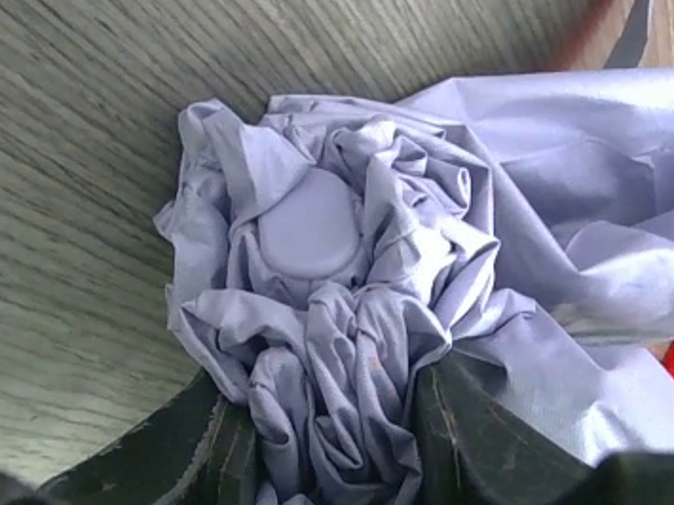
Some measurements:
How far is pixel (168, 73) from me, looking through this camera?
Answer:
~11.9 centimeters
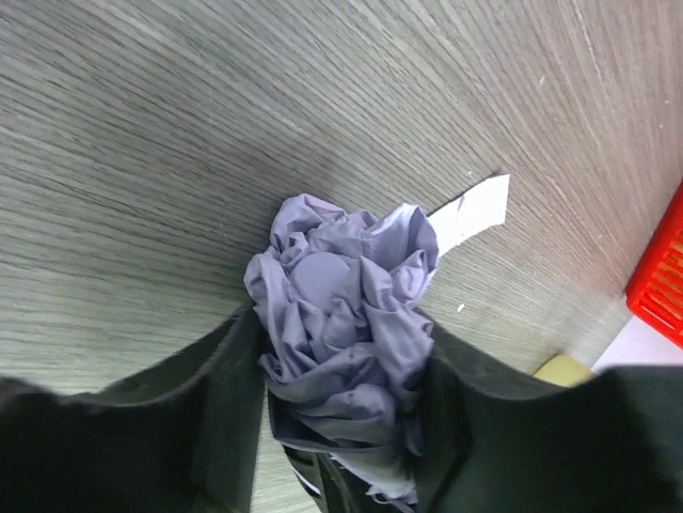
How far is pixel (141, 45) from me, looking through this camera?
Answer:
~9.3 centimeters
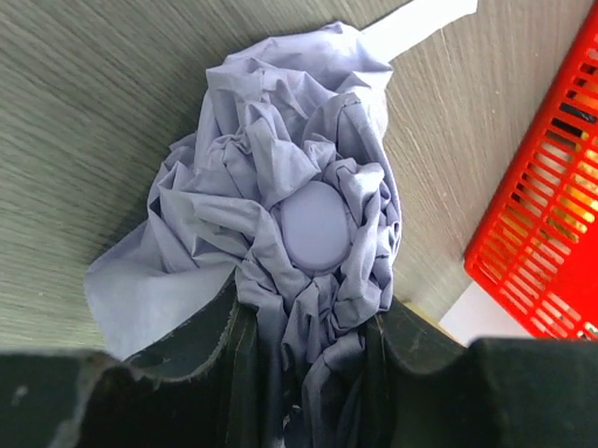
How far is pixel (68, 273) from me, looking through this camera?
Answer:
~20.8 centimeters
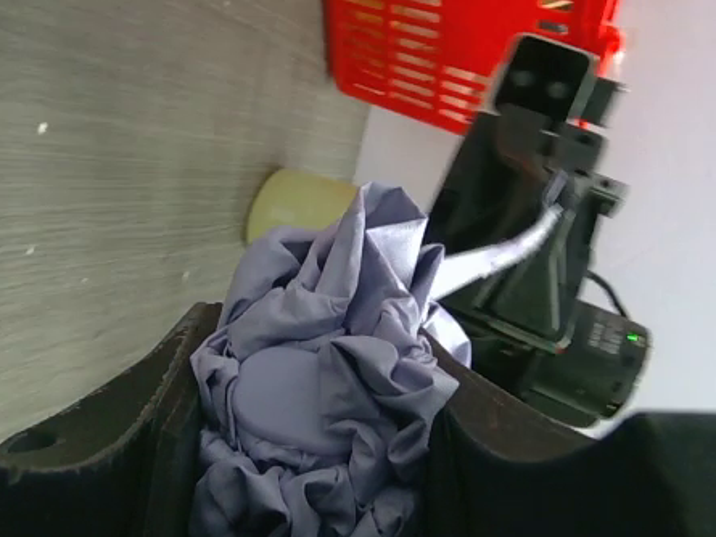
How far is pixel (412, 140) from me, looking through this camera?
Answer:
~78.6 centimeters
